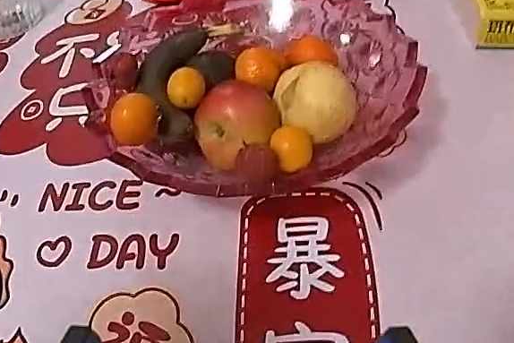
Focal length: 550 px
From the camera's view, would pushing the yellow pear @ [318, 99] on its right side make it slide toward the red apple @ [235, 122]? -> yes
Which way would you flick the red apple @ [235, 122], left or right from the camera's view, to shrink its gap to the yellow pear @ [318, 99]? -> right
